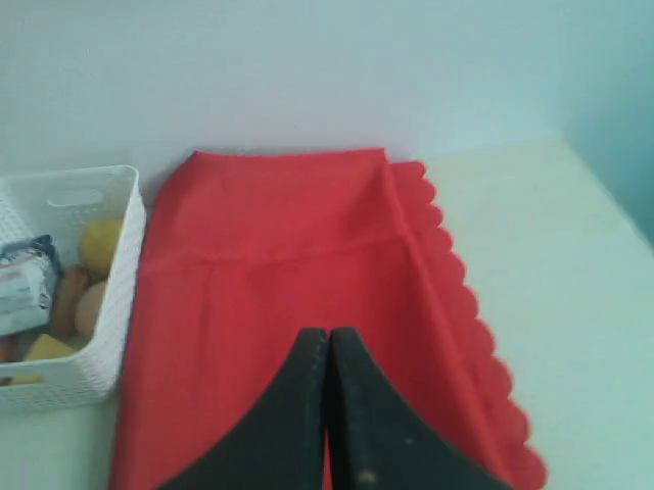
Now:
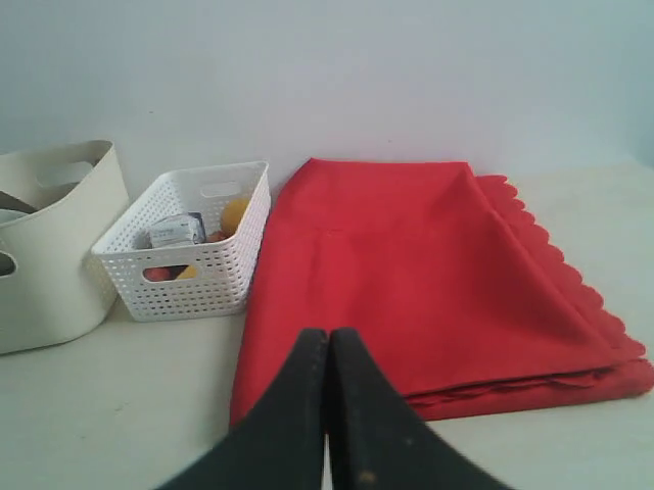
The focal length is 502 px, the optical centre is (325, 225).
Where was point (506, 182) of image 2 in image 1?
[424, 176]
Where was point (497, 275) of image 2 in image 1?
[412, 349]
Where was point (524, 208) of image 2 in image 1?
[441, 223]
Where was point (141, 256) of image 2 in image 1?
out of view
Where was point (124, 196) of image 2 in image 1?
out of view
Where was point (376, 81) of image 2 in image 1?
[275, 63]
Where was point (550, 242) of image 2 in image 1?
[465, 282]
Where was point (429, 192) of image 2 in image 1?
[339, 197]
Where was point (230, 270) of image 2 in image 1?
[94, 370]
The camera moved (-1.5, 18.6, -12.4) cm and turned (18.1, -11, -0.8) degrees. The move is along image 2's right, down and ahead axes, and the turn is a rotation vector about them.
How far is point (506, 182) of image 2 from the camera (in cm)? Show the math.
Match in image 1: (424, 176)
Lens distortion: small
With the camera's turn undone = (424, 176) rotated by (-18.1, 11, 0.8) degrees = (533, 341)
Disparity in y = 341 - 182 = 159 px
Pixels from centre = 341 - 225 = 116 px
Depth = (focal length × move down - pixels from centre × move ahead) / disparity = (502 × 18.6 - 116 × (-12.4)) / 159 = (9337.2 - (-1438.4)) / 159 = 10775.6 / 159 = 67.8 cm
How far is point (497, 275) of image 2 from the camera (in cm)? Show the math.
Match in image 1: (412, 349)
Lens distortion: small
With the camera's turn undone = (412, 349) rotated by (-18.1, 11, 0.8) degrees = (535, 555)
Disparity in y = 555 - 275 = 280 px
Pixels from centre = 555 - 225 = 330 px
Depth = (focal length × move down - pixels from centre × move ahead) / disparity = (502 × 18.6 - 330 × (-12.4)) / 280 = (9337.2 - (-4092)) / 280 = 13429.2 / 280 = 48.0 cm
